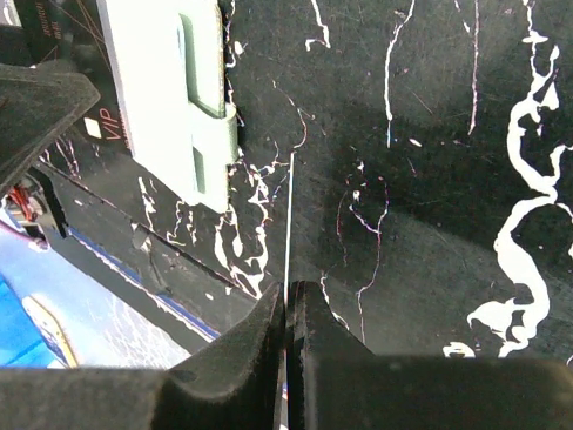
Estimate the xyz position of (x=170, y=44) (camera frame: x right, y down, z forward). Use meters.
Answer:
(-0.044, -0.065, 0.183)

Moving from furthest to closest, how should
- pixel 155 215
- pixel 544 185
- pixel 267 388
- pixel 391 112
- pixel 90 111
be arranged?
pixel 155 215 > pixel 90 111 > pixel 391 112 > pixel 544 185 > pixel 267 388

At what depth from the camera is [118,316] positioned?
47.7 cm

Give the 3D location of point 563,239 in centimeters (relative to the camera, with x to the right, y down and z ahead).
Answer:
(8.4, 0.7, 13.4)

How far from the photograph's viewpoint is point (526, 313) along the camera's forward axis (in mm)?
155

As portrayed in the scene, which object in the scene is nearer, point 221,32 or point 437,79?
point 437,79

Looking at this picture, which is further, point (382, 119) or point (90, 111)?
point (90, 111)

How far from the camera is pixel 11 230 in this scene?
1.722 ft

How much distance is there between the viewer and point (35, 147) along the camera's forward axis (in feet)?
0.63

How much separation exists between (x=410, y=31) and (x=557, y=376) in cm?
12.3

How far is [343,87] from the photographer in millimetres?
160

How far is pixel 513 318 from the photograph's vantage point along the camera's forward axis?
0.16 m

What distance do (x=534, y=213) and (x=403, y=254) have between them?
55 mm

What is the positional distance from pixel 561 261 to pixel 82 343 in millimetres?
668

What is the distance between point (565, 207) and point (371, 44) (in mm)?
76

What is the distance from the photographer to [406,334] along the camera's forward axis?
202mm

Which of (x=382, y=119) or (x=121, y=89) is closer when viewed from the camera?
(x=382, y=119)

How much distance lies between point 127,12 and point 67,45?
53 mm

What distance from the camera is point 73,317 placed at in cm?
61.3

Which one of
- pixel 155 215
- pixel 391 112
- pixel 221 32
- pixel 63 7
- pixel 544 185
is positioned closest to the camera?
pixel 544 185

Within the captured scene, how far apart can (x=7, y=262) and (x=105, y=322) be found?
0.861 feet

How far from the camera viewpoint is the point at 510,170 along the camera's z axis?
13.5 centimetres

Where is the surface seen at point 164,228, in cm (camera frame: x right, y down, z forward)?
(-7.8, 0.9, 30.1)
